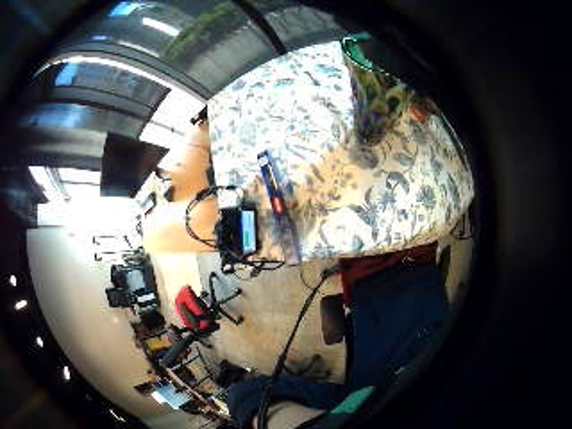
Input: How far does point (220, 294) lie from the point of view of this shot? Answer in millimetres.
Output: Roughly 1776 millimetres.
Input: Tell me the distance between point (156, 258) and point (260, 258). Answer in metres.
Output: Best guess: 3.383 metres.
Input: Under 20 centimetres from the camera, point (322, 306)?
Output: No.
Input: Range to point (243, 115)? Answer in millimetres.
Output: Estimated at 441 millimetres.
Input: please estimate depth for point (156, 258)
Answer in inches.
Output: Depth: 113.9 inches.
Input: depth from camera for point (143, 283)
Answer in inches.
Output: Close to 116.8 inches.
